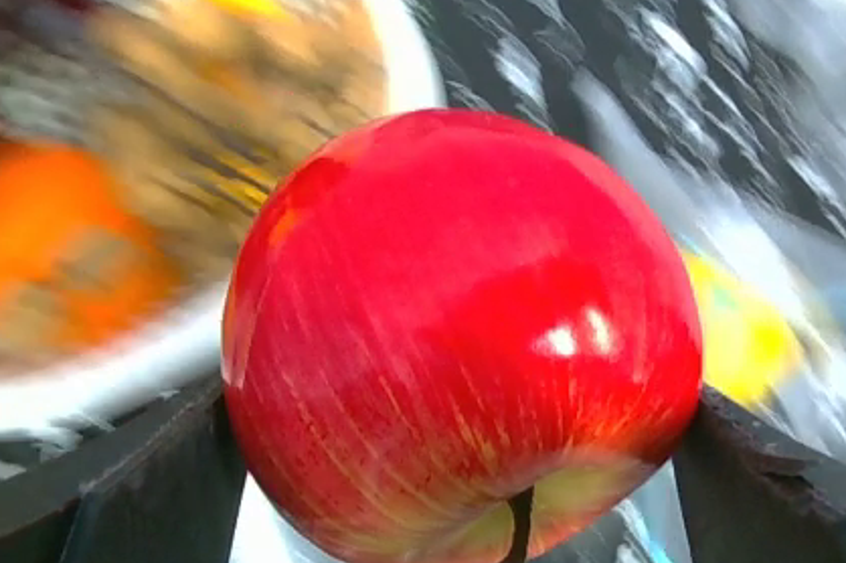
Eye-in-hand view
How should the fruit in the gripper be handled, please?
Gently, to avoid bruising it.
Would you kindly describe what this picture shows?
A shiny red apple is held between two dark gripper jaws, with a blurred white dish of food and a black-and-white patterned surface behind it.
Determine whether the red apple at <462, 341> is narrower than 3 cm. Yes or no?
no
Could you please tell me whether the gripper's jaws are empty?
No, they aren't empty.
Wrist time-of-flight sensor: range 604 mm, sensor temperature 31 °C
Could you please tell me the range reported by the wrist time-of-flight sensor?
604 mm
